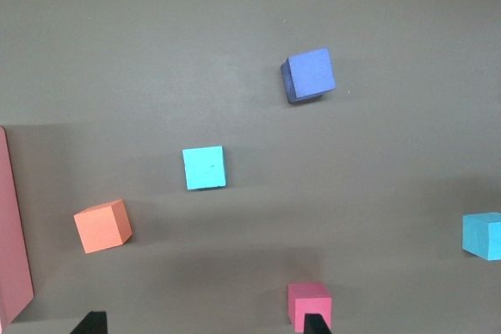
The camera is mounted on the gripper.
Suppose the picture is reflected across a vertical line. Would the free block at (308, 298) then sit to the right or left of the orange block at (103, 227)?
Left
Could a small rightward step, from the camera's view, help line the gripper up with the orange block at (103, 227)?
No
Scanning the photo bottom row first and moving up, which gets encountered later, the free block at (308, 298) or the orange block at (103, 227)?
The orange block
